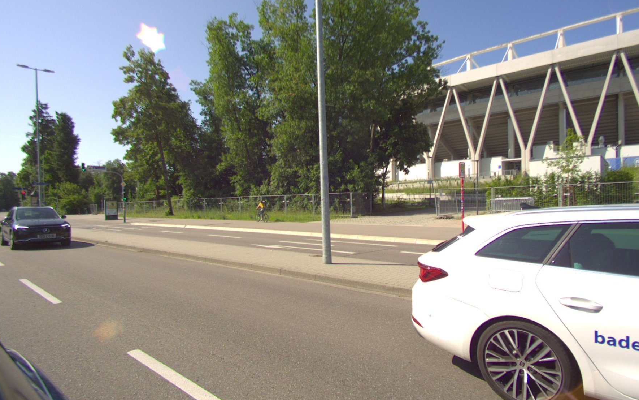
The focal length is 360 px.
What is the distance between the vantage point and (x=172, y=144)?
167ft

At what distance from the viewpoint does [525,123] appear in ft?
226

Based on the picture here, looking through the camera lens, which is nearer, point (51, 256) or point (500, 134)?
point (51, 256)

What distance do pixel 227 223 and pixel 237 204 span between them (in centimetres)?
973

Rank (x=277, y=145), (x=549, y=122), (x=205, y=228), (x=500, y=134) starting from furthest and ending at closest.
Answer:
(x=500, y=134) → (x=549, y=122) → (x=277, y=145) → (x=205, y=228)

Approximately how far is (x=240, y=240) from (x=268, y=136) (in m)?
23.6

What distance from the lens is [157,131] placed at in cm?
4685

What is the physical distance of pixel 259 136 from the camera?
38.9m

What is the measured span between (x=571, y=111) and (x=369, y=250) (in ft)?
189

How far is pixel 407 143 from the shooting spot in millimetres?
46247

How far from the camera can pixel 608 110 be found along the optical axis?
60238 mm

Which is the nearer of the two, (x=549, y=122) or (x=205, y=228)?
(x=205, y=228)

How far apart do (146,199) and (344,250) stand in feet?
168

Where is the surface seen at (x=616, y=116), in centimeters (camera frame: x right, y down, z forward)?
(5075, -1389, 6085)

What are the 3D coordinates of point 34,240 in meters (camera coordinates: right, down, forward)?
(-11.35, 1.54, 14.50)

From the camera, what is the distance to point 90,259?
35.1ft

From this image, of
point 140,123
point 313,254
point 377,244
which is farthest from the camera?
point 140,123

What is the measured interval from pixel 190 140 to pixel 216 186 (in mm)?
6877

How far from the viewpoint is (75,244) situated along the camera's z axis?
15948 mm

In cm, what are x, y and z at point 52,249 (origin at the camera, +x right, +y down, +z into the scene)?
(-1024, 185, 1394)

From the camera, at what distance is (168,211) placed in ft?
167

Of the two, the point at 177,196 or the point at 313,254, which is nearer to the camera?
the point at 313,254

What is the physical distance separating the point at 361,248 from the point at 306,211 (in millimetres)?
21767
